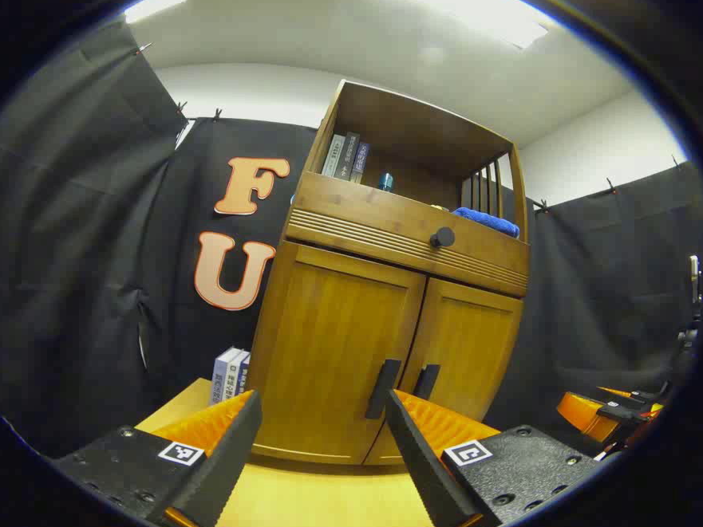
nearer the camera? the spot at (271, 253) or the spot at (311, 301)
the spot at (311, 301)

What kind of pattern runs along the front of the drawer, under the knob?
Horizontal grooved lines

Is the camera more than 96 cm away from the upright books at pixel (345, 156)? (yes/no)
no

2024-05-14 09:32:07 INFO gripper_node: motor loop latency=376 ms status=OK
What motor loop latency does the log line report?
376 ms

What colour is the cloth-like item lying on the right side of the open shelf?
The cloth-like item is blue.

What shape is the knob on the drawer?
Round

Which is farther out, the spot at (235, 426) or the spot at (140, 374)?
the spot at (140, 374)

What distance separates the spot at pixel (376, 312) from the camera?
45.2 cm

